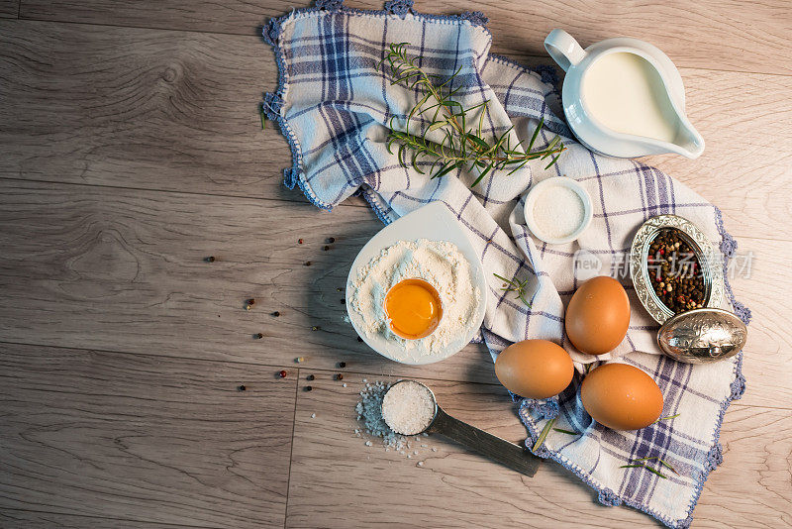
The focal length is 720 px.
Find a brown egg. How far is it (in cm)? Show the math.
Position in the image: (621, 396)
Opposite edges: (580, 385), (661, 409)
Size in the image = √((661 − 580)² + (409 − 385)²) = 84 px
Actual size ≈ 5.5 cm
Distance from the camera = focal length × actual size ÷ size in the image = 720 × 5.5 ÷ 84 = 47.1 cm
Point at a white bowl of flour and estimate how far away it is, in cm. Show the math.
Position in the image: (431, 264)
Opposite edges: (399, 361), (439, 202)
Size in the image = √((439 − 399)² + (361 − 202)²) = 164 px
Actual size ≈ 11.1 cm
Distance from the camera = focal length × actual size ÷ size in the image = 720 × 11.1 ÷ 164 = 48.7 cm
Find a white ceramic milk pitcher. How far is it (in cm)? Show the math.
Position in the image: (624, 97)
Opposite edges: (544, 40), (699, 155)
Size in the image = √((699 − 544)² + (155 − 40)²) = 193 px
Actual size ≈ 13.1 cm
Distance from the camera = focal length × actual size ÷ size in the image = 720 × 13.1 ÷ 193 = 48.9 cm
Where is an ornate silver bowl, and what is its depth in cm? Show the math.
Position in the image: (694, 244)
Opposite edges: (633, 241), (723, 290)
Size in the image = √((723 − 633)² + (290 − 241)²) = 102 px
Actual size ≈ 7.2 cm
Distance from the camera = focal length × actual size ÷ size in the image = 720 × 7.2 ÷ 102 = 50.8 cm
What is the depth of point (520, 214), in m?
0.510
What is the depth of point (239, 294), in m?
0.523
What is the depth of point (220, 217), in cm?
52.5
